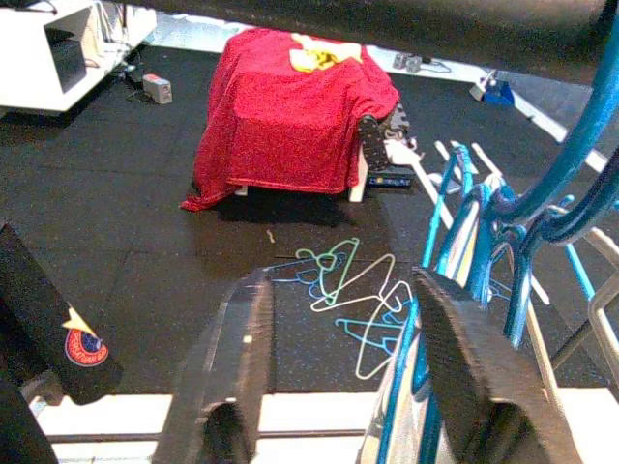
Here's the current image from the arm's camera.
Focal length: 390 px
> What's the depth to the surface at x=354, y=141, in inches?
Approx. 46.3 in
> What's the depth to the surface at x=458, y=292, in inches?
Approx. 3.6 in
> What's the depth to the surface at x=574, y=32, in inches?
Approx. 3.4 in
